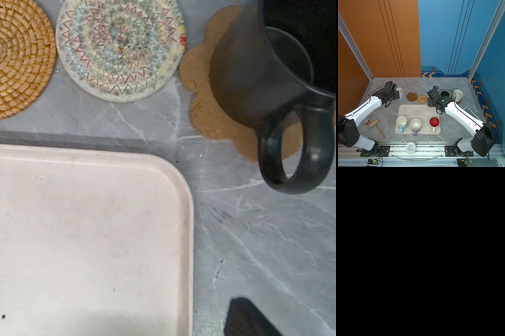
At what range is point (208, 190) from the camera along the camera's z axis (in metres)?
0.283

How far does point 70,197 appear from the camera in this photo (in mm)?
264

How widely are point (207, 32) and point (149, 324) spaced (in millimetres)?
207

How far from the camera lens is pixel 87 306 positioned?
10.32 inches

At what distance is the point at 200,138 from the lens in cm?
28.5

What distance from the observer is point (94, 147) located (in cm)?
27.3

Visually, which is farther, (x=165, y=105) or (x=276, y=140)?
(x=165, y=105)

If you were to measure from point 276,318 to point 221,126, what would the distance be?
129 mm

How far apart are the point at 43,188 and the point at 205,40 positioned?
0.166 meters

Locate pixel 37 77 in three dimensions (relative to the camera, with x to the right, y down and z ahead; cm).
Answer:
(-10.4, -6.7, 26.4)

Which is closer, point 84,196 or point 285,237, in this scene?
point 84,196

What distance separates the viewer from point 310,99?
7.81 inches

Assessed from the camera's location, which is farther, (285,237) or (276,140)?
(285,237)

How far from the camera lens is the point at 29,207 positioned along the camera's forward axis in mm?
260

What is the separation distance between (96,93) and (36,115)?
51 millimetres

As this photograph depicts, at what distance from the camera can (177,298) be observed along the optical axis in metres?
0.271

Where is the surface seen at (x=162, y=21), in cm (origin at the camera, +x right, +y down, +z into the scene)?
(-0.5, -11.0, 28.0)

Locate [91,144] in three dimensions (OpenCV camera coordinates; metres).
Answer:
(-0.060, -0.017, 0.273)

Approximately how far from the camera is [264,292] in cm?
28.5

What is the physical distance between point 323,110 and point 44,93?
19.0 centimetres

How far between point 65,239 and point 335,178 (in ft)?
0.667
